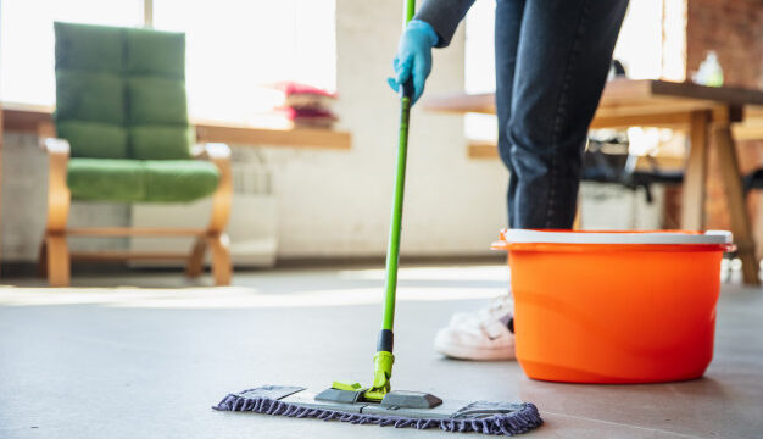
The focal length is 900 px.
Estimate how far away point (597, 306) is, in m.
1.40
